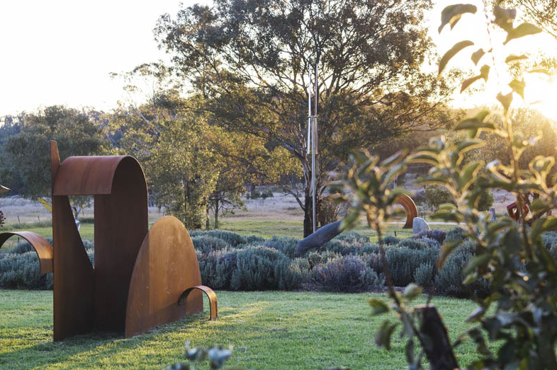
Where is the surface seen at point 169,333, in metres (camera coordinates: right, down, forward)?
(-1.11, 1.52, 6.17)

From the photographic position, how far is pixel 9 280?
10785mm

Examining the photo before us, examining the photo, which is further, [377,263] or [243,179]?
[243,179]

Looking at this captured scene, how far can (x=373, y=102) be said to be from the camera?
91.3ft

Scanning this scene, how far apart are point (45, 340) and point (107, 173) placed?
1.83m

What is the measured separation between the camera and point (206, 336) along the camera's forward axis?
19.7 feet

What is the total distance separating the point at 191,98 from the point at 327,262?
21.8 meters

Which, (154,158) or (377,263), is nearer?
(377,263)

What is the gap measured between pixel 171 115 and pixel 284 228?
57.8 feet

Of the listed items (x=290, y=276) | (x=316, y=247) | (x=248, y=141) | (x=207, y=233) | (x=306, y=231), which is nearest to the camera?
(x=290, y=276)

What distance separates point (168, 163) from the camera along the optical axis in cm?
2613

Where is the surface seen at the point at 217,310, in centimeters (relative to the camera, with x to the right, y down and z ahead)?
(-72, 148, 713)

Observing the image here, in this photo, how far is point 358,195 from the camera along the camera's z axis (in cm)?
115

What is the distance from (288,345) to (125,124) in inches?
1626

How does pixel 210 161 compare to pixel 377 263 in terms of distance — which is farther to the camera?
pixel 210 161

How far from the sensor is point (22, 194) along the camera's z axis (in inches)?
1618

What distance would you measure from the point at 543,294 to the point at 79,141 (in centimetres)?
4203

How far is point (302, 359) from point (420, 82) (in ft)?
79.2

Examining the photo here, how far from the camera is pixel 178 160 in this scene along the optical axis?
26.1 metres

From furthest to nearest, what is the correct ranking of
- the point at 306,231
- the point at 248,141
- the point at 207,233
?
the point at 248,141
the point at 306,231
the point at 207,233

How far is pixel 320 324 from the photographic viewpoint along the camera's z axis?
6634mm

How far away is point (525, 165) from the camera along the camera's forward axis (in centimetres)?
3079

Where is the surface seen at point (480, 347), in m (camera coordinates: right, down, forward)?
(0.42, 0.34, 1.26)
